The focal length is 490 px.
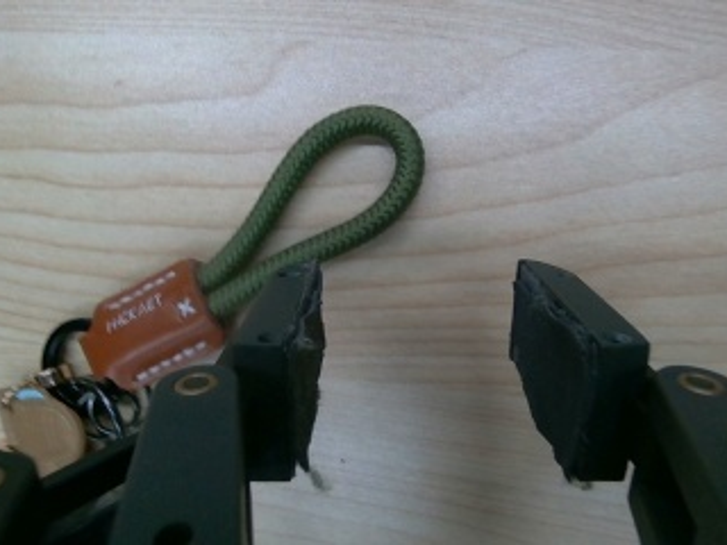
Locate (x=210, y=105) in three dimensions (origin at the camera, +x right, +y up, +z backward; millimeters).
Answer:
(-40, 43, -129)

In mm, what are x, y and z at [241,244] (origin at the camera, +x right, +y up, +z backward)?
(-30, 7, -124)

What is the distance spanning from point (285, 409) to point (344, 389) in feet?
0.20

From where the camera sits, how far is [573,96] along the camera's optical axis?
11.6 cm

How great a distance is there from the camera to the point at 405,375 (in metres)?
0.13

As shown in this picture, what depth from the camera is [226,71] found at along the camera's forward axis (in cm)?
12.7

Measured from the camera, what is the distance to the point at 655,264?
0.388ft

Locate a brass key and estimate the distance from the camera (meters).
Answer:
(39,418), 0.135 meters

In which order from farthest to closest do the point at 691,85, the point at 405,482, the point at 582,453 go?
1. the point at 405,482
2. the point at 691,85
3. the point at 582,453

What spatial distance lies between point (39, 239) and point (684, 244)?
0.17m

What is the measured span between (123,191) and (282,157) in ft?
0.15

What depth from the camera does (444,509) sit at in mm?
134

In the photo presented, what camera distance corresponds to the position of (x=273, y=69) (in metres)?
0.12

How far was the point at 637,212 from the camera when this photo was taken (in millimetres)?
117

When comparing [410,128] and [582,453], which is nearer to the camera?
[582,453]

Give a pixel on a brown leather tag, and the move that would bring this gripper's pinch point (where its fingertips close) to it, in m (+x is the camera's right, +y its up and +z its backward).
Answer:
[141, 325], offset (-0.068, -0.005, -0.014)

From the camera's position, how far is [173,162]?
132 mm

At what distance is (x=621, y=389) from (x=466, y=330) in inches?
2.25

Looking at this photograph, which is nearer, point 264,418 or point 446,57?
point 264,418
